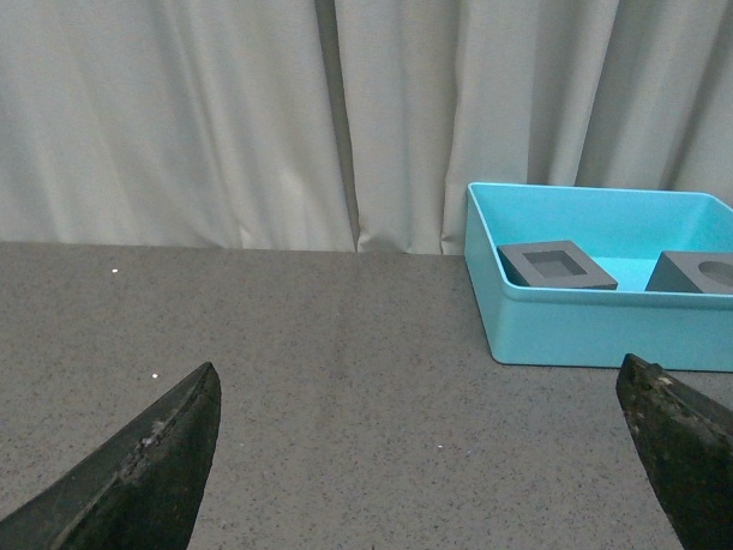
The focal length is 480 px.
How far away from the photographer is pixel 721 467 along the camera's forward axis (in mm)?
73

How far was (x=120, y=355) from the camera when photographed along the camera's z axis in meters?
0.487

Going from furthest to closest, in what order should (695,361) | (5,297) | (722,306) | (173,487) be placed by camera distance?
(5,297)
(695,361)
(722,306)
(173,487)

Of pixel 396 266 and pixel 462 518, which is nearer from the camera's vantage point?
pixel 462 518

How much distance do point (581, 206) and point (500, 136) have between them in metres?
0.154

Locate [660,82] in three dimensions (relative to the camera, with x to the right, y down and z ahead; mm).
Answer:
(347, -228, 565)

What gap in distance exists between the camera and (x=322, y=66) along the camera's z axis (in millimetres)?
554

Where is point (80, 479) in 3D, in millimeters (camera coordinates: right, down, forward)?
(-40, 29, 66)

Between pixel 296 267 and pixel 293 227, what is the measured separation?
2.47 inches

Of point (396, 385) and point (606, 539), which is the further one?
point (396, 385)

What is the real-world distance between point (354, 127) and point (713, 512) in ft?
1.783

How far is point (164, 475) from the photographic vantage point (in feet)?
0.247

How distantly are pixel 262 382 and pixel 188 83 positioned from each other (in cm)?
36.9

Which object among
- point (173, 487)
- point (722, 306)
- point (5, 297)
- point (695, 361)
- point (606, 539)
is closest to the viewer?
point (173, 487)

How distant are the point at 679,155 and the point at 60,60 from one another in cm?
79.3

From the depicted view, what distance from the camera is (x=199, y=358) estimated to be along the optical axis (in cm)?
48.4

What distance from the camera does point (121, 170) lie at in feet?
2.024

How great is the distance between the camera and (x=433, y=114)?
0.591 meters

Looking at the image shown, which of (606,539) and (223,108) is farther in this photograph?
(223,108)

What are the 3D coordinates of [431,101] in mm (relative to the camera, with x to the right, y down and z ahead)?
(78, -210, 583)

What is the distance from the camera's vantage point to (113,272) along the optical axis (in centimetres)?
61.6

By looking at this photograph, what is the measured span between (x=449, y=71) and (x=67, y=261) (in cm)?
54.8

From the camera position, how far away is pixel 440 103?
1.923 feet
